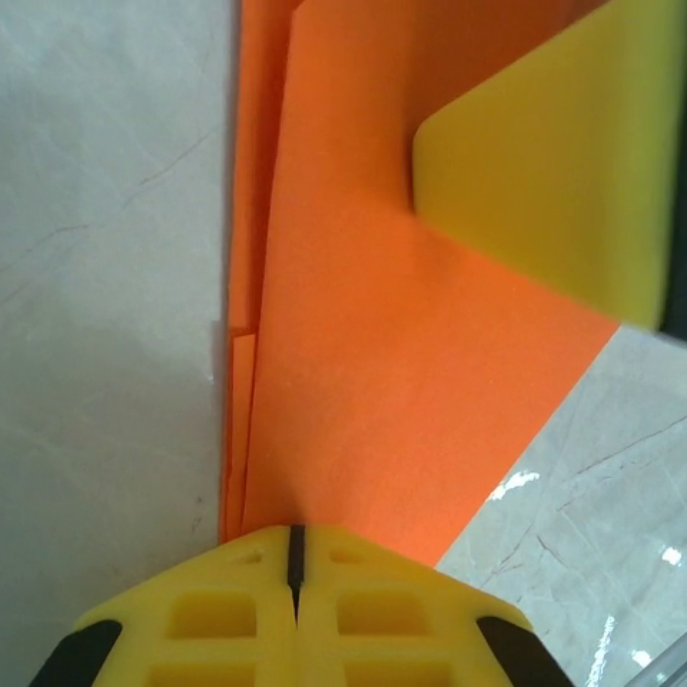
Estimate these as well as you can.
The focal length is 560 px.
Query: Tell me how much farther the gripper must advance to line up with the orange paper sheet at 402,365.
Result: 1.6 cm.
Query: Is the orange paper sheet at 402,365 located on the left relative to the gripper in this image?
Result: No.
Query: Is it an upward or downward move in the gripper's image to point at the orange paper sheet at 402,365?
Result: Up.
